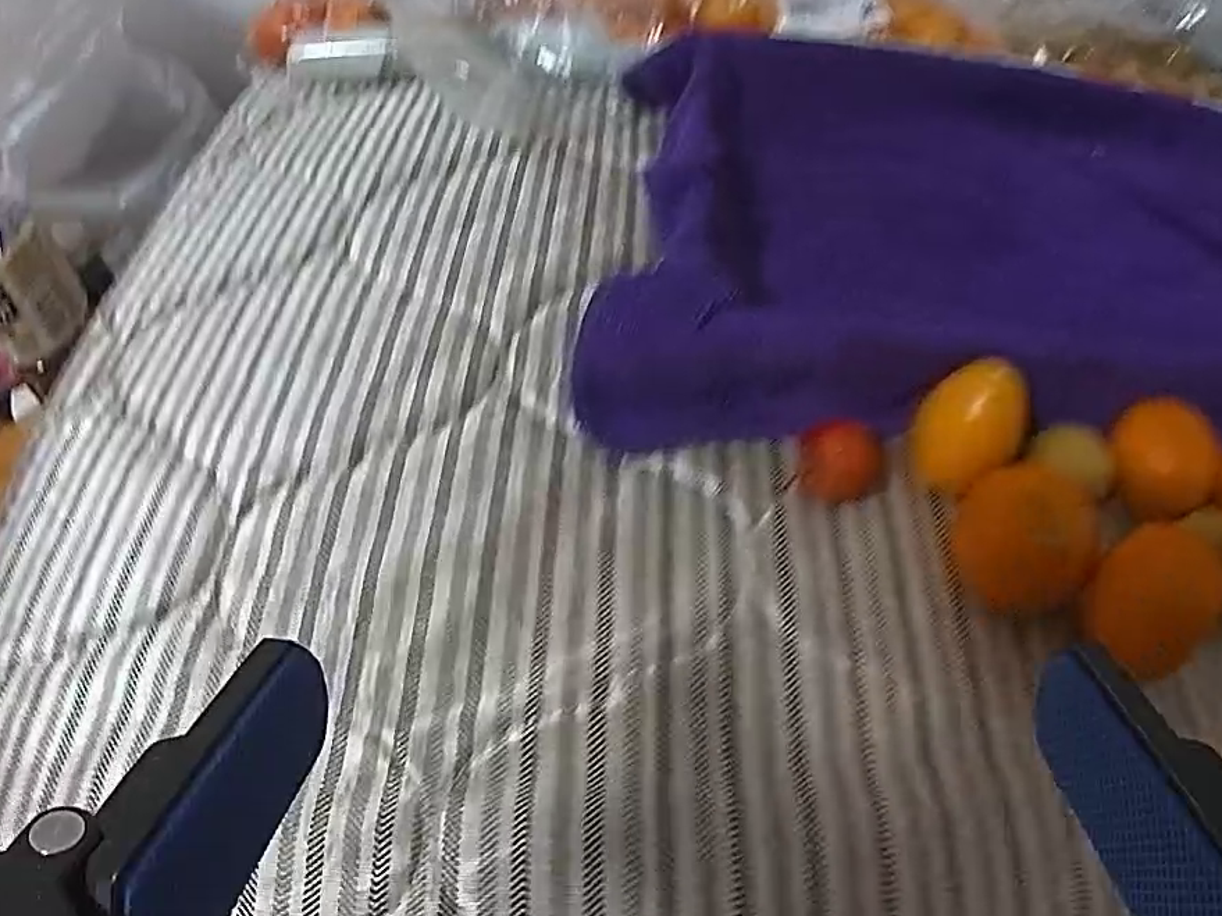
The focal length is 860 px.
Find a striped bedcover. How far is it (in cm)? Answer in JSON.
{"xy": [679, 897], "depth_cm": 16.6}
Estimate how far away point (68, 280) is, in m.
0.385
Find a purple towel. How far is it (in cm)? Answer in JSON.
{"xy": [872, 218], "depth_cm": 33.0}
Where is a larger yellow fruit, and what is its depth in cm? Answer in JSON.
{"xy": [972, 426], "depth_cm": 22.5}
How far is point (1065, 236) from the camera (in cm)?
33.3
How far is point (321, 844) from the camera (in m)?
0.167
